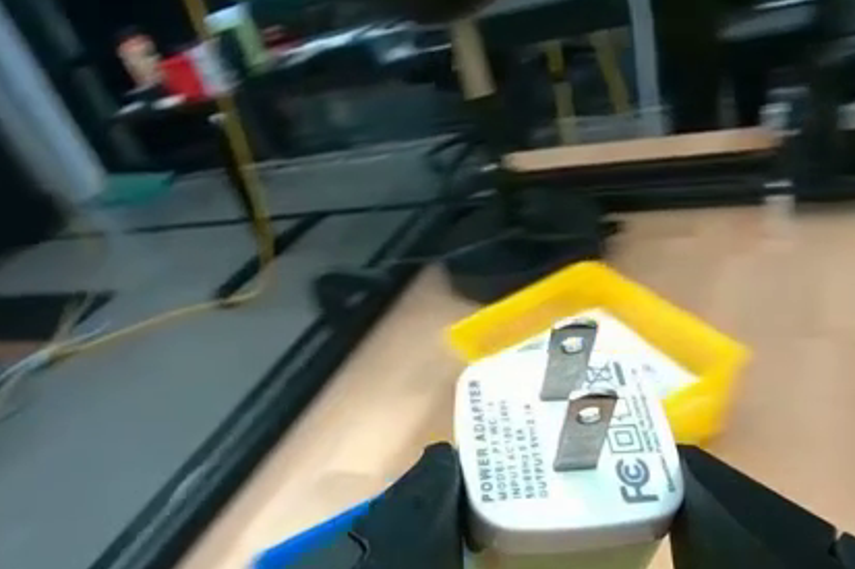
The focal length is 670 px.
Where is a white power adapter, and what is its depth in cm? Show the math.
Position in the image: (564, 437)
Edge pixels: (464, 476), (679, 468)
Size in the image = √((679 − 464)² + (476 − 468)²) = 215 px
Physical size ≈ 3.1 cm
Depth = focal length × physical size / size in the image = 670 × 3.1 / 215 = 9.7 cm
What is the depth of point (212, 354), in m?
2.521
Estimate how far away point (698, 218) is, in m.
0.585
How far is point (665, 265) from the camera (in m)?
0.539
